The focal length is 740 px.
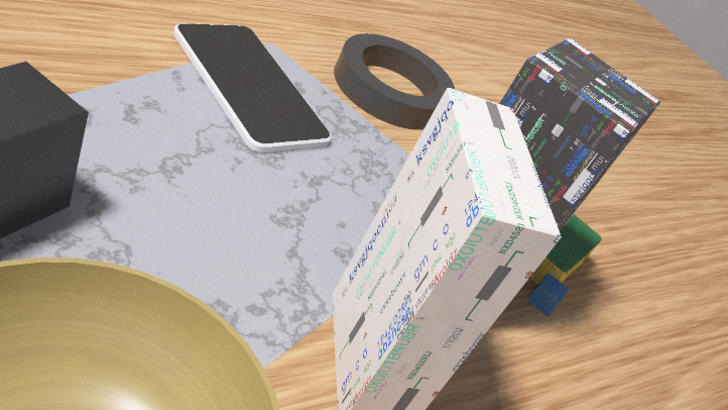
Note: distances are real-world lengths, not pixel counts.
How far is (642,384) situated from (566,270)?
97mm

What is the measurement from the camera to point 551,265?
1.785 ft

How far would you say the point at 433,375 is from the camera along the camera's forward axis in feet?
1.22

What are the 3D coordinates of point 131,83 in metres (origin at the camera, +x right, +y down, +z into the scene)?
(-0.171, -0.089, 0.545)

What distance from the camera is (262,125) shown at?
55.6 cm

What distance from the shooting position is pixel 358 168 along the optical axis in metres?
0.58

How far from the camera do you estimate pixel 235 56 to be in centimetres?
61.0

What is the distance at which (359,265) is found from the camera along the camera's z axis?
16.99 inches

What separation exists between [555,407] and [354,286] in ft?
0.52

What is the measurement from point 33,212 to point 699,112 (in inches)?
33.71

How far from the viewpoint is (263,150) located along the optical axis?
1.782 feet

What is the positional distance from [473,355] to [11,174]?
11.51 inches

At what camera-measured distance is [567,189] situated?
0.42m

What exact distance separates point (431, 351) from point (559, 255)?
21.8 centimetres

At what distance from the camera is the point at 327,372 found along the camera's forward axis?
1.392ft

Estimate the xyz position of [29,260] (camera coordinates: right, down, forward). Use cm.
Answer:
(-15.0, 2.5, 33.6)

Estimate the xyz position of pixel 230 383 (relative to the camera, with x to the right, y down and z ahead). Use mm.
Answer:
(-63, 84, 351)
